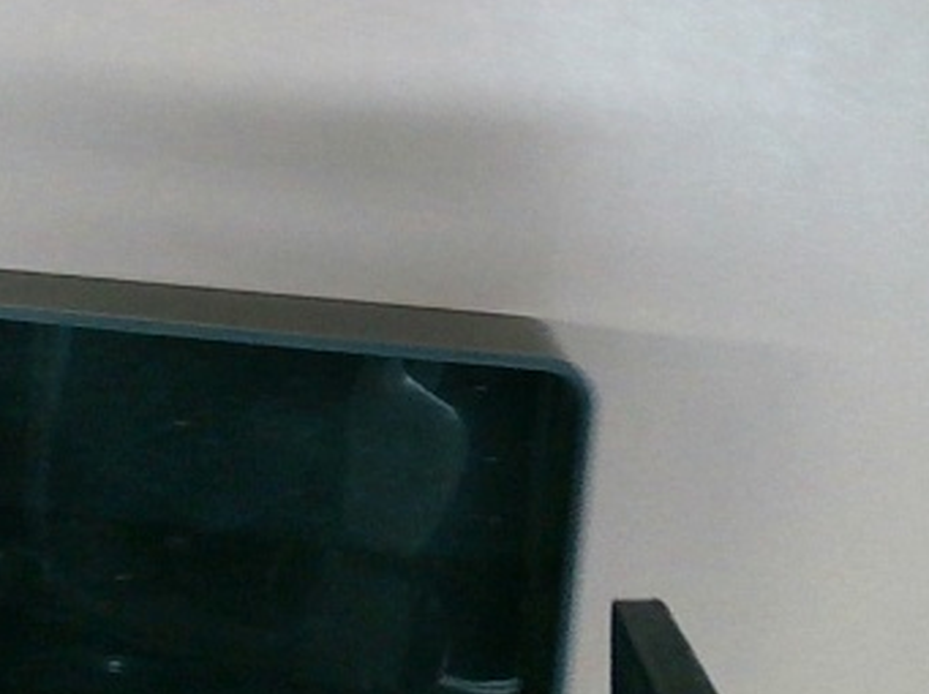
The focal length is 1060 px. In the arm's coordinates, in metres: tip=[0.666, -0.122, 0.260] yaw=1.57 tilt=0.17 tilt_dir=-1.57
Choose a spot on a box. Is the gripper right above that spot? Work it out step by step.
Box: at (123, 532)
Going straight down, the gripper lands at: (446, 318)
Offset right in the picture ≈ -0.140 m
Offset up in the picture ≈ -0.098 m
Picture right, in the arm's axes = (cos(yaw), sin(yaw)) = (cos(1.57), sin(1.57)) = (0.001, 1.000)
Picture up, in the arm's axes = (-sin(yaw), cos(yaw)) = (-1.000, 0.001)
Move = offset right × picture right + offset up × picture up = -0.140 × (0.001, 1.000) + (-0.098) × (-1.000, 0.001) = (0.098, -0.140) m
Goal = tip + move = (0.666, -0.122) + (0.098, -0.140) = (0.764, -0.262) m
Length of the move = √(0.098² + (-0.140)²) = 0.171 m
Lined up (within 0.02 m)? 0.171 ≥ 0.02, so no
